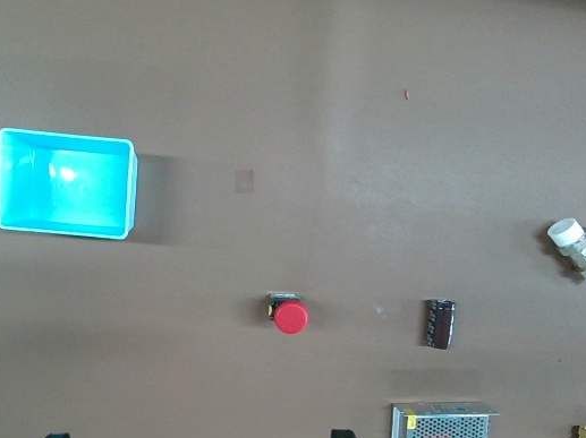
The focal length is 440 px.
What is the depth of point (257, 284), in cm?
57.4
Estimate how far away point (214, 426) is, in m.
0.598
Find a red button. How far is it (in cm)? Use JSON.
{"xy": [288, 316], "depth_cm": 50.5}
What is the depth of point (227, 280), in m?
0.572
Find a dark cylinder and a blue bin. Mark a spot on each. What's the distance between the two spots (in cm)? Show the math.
Dark cylinder: at (442, 323), depth ≈ 57.0 cm
Blue bin: at (66, 183), depth ≈ 54.8 cm
Offset in the image plane ≈ 51.3 cm
Depth offset = 57.0 − 54.8 = 2.2 cm
Straight-line distance = √(offset in the image plane² + depth offset²) = √(51.3² + 2.2²) = 51.3 cm
